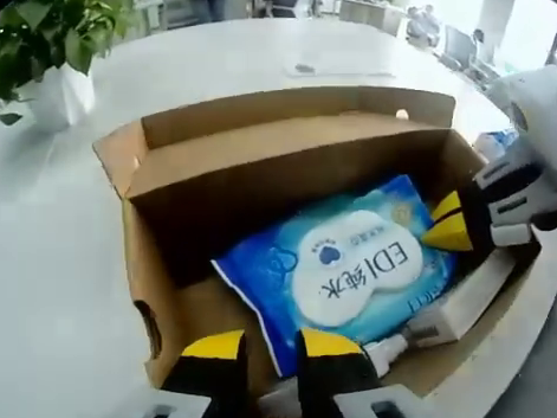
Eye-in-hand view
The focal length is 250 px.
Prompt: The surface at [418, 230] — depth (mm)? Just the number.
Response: 187

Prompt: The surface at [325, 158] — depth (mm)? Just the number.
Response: 168

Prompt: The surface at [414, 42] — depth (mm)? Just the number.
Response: 2833

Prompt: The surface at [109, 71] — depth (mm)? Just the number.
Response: 466

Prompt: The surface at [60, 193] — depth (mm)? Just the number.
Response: 230

